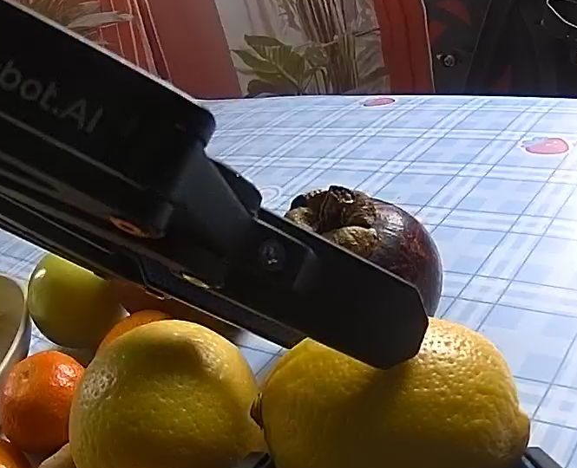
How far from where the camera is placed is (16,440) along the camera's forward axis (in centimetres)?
19.5

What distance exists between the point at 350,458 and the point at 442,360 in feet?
0.09

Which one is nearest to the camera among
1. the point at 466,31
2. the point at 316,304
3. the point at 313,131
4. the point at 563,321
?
the point at 316,304

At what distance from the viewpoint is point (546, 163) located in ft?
0.97

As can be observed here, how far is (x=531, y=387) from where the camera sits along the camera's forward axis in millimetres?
167

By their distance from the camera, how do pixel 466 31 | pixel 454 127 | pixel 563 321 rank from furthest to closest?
pixel 466 31 > pixel 454 127 > pixel 563 321

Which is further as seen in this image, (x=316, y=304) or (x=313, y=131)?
(x=313, y=131)

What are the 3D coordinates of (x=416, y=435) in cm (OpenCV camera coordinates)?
(2.3, 3.7, 11.4)

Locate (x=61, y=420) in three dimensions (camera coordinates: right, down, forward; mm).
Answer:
(-74, 57, 193)

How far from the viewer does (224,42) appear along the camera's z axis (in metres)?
1.07

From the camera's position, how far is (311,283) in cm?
10.3

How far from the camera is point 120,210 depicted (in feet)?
0.29

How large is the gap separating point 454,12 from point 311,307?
121.7 cm

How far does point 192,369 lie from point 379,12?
3.661 feet

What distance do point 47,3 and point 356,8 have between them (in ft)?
1.78

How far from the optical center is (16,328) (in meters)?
0.28

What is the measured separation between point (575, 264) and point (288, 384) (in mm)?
135

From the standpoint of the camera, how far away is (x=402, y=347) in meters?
0.11

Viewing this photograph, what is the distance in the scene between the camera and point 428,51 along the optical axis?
48.83 inches

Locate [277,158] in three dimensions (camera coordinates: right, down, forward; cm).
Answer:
(-0.8, -4.9, 42.4)

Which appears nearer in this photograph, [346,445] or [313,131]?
[346,445]

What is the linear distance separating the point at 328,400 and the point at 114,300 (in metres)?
0.16

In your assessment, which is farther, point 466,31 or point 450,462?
point 466,31
